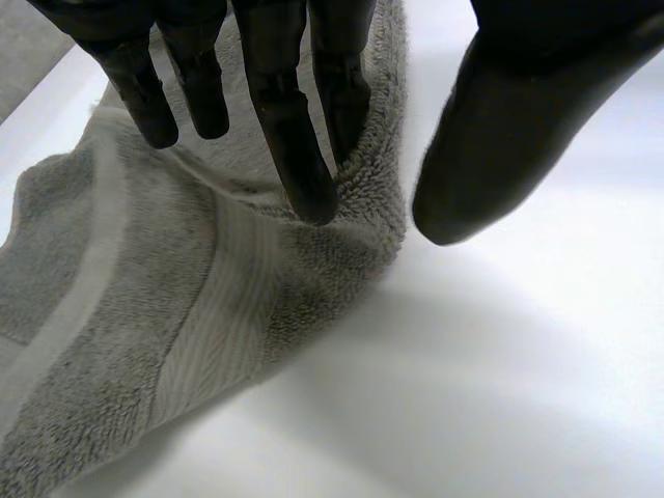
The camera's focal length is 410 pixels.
From the viewpoint of this photo, the point at (x=34, y=43) is 60 centimeters away.
From the viewpoint of this photo, the point at (x=522, y=468) is 17 centimeters away.
From the viewpoint of this photo, the point at (x=54, y=146) is 47 centimeters away.
From the viewpoint of this photo, the point at (x=18, y=30) is 58 centimeters away.
